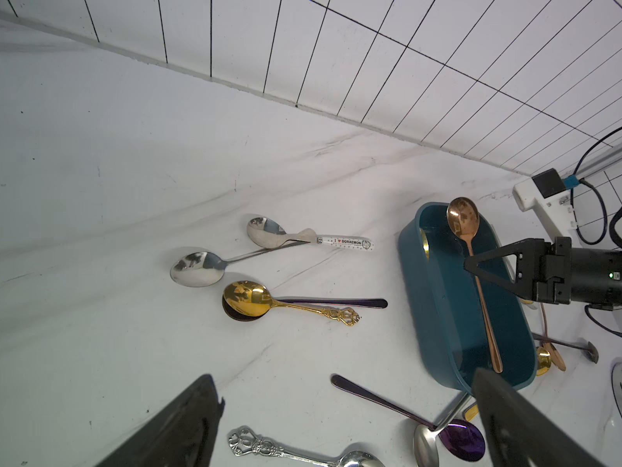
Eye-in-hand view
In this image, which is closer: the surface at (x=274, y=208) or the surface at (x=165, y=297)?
The surface at (x=165, y=297).
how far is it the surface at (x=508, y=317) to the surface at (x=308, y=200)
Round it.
33 cm.
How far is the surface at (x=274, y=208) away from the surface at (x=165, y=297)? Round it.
15 cm.
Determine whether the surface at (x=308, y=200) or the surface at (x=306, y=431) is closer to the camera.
The surface at (x=306, y=431).
